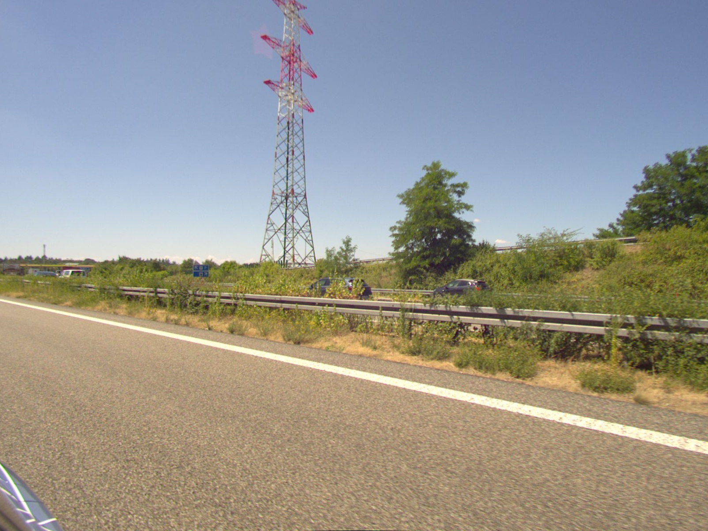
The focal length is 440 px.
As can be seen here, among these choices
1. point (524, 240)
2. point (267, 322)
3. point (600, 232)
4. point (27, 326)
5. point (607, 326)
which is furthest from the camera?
point (600, 232)

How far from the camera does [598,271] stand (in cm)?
3281

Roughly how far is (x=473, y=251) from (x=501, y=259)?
2.57 metres

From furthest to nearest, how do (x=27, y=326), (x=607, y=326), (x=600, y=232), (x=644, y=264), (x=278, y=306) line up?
(x=600, y=232), (x=644, y=264), (x=27, y=326), (x=278, y=306), (x=607, y=326)

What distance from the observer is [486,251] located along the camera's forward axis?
39.2 metres

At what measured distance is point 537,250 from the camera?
3326cm

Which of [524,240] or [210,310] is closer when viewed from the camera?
[210,310]

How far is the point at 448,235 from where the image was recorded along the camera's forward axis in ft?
130

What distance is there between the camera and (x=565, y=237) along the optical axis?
1356 inches

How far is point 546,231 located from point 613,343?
31472 mm

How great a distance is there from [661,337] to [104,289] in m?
21.2

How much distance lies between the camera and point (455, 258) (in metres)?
38.5

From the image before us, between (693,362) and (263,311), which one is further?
(263,311)

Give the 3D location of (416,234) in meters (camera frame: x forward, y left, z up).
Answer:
(40.48, -5.79, 2.74)

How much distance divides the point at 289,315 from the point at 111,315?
8.06 metres

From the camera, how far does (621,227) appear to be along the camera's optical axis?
138 feet

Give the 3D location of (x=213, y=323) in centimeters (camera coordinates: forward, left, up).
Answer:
(1162, 367, -147)

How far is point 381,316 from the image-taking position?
9234 millimetres

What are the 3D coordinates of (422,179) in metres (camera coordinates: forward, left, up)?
(41.86, -6.56, 7.90)

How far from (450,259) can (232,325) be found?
29152 mm

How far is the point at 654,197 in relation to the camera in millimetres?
39382

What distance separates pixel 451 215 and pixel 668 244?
16.4 meters

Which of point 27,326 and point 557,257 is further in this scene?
point 557,257
